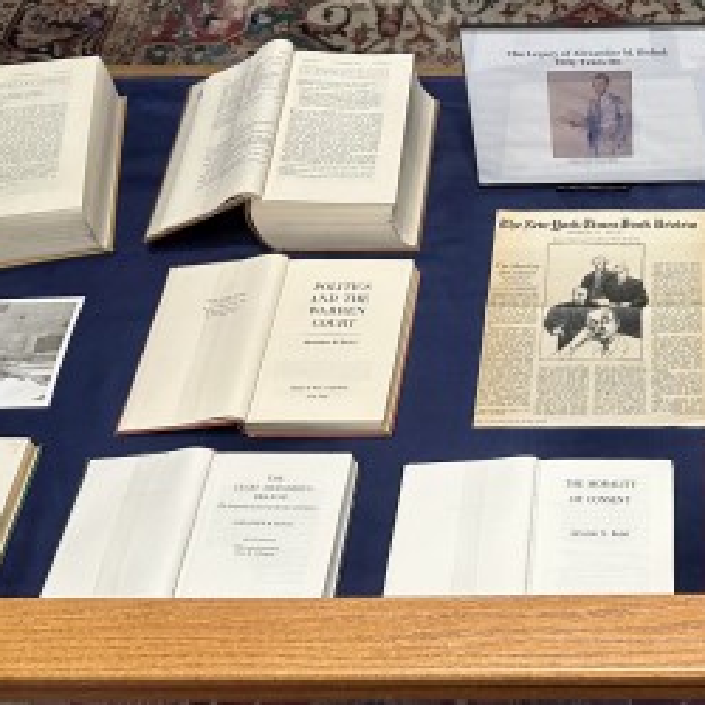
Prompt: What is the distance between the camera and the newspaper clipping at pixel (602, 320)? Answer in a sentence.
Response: The camera is 1.8 metres from the newspaper clipping at pixel (602, 320).

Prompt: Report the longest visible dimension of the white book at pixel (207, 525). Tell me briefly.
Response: Looks like 0.3 metres.

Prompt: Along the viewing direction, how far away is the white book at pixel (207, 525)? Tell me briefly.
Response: 1.6 metres or so.

